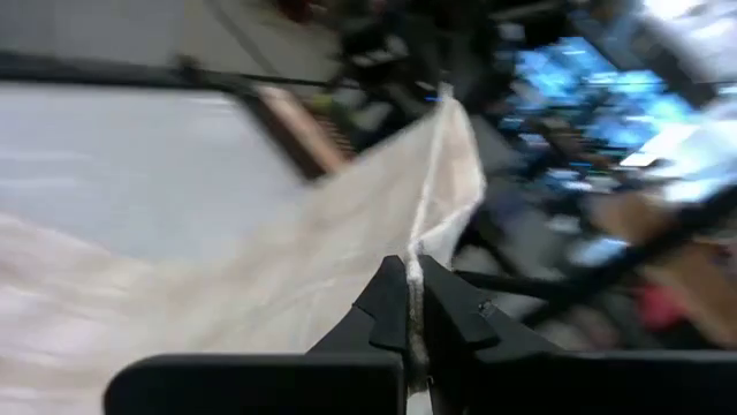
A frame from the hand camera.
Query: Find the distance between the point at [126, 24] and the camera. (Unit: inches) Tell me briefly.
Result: Approximately 88.9 in.
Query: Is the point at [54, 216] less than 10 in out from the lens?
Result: no
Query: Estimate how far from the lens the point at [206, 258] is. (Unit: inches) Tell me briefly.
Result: Approximately 19.6 in.
